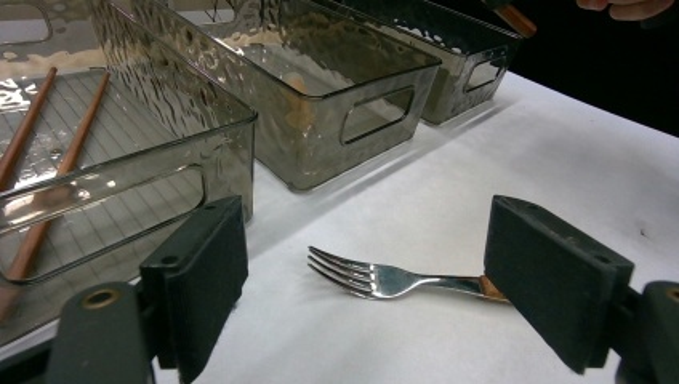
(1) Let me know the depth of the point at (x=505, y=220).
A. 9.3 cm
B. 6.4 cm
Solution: A
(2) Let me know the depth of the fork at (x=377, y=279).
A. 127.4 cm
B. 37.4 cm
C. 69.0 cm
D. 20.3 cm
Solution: D
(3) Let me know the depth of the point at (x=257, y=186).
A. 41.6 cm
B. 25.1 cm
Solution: B
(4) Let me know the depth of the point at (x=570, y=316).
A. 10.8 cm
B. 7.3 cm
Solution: B
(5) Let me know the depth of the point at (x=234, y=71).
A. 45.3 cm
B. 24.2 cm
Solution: B
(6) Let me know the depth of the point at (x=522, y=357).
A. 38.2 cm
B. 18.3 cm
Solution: B
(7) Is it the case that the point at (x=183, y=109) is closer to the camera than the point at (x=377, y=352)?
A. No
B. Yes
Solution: A
